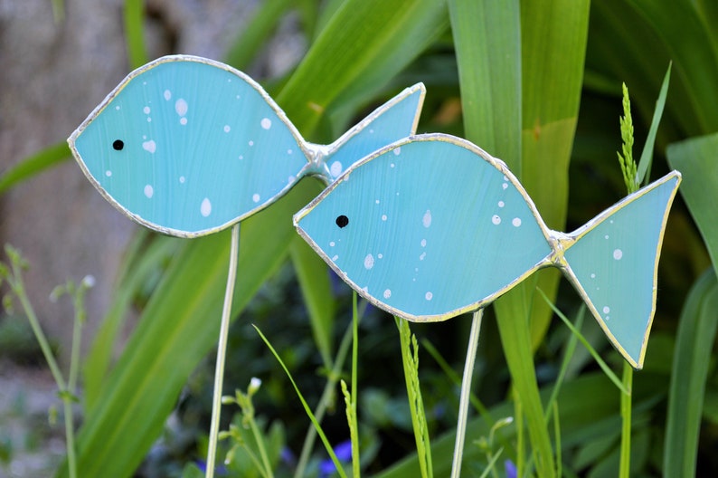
**Taking depth into account, what's the distance between the plant stem at <354, 388> and the garden stake at <212, 157> in inches?**
~3.8 inches

**How far from the camera would you say the glass fish garden stake at <481, 237> is in inches?**
~14.4 inches

**Judging from the image, how far is the glass fish garden stake at <481, 237> from the fish fin at <623, 265> in inches?**
~1.9 inches

**Estimate depth: the plant stem at <354, 388>. [inches]**
~14.5 inches

**Tell me how far it is between the spot at <376, 273> and the thin metal rod at <466, 393>. [inches]**
~2.0 inches

**Length of the straight line joining the spot at <637, 294> and the spot at <674, 35> in inches?**
~5.4 inches

**Depth reading at the fish fin at <623, 265> in inches?**
~14.5 inches

